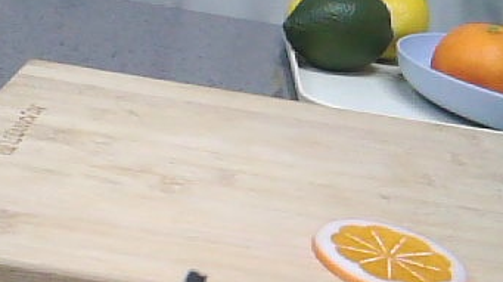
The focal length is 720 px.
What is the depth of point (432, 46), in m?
0.619
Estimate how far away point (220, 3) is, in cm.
76.4
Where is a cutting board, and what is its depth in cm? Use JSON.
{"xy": [92, 186], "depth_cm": 31.3}
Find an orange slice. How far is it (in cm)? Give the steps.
Pixel: (387, 260)
Opposite edges: (313, 244), (466, 278)
Size in pixels = sqrt((466 - 313)^2 + (278 - 244)^2) = 157 px
Physical size ≈ 5.8 cm
Depth = focal length * physical size / size in pixels = 720 * 5.8 / 157 = 26.6 cm
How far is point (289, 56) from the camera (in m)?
0.596
